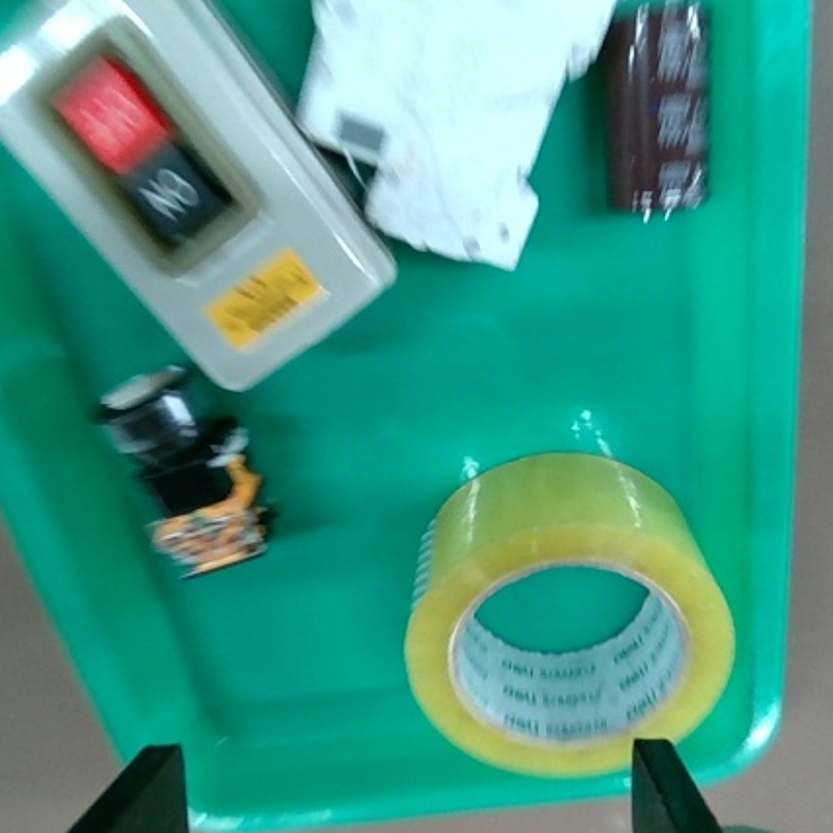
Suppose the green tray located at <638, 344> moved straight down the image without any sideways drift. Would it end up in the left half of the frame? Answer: no
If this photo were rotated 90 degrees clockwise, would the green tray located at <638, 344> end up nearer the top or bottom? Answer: bottom
